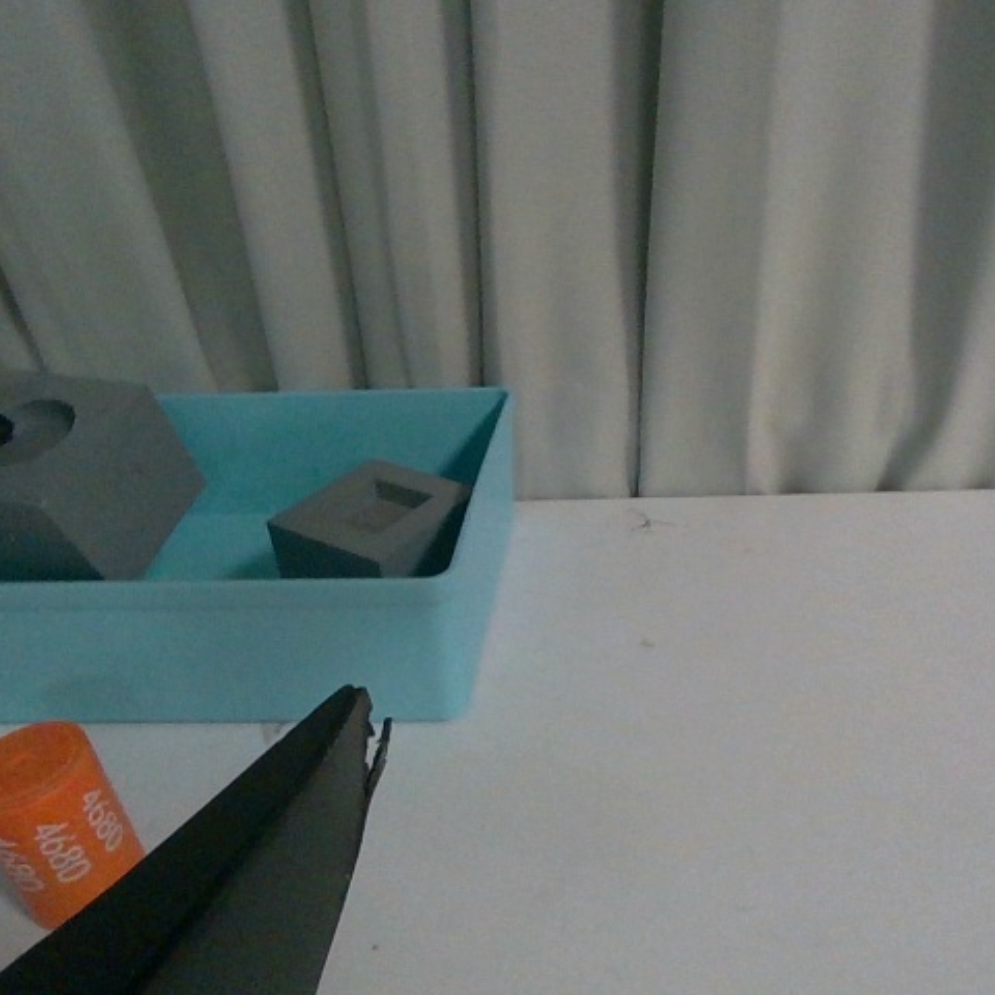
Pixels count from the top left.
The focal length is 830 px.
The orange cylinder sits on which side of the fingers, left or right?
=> Left
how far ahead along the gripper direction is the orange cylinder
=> 14.1cm
